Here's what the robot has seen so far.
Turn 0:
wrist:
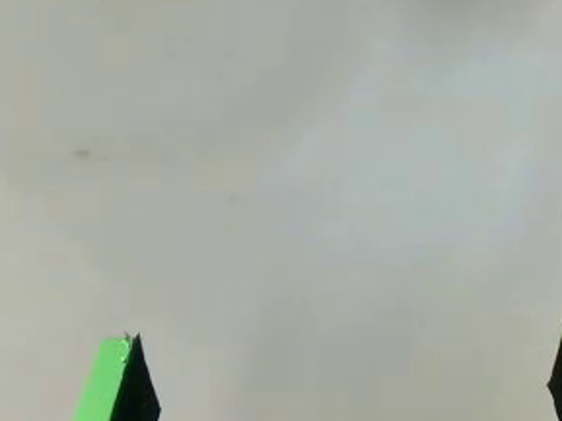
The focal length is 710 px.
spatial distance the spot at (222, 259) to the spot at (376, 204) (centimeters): 8.6
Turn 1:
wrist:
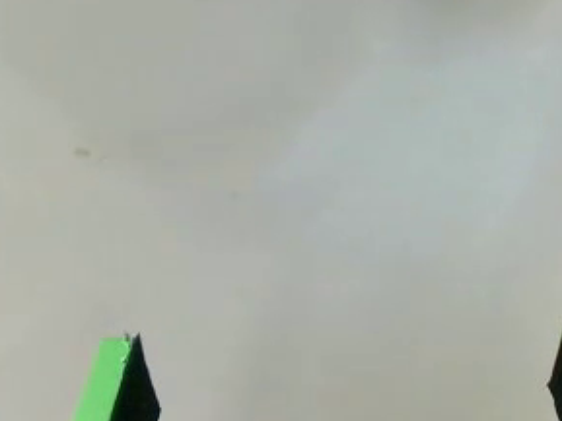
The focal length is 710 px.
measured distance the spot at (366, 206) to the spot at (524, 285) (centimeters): 9.2
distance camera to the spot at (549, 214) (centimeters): 34.5
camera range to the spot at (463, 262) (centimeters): 35.3
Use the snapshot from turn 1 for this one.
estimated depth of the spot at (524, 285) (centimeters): 34.6
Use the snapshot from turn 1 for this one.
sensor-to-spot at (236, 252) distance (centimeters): 37.4
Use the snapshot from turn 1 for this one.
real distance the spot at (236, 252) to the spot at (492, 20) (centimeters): 18.5
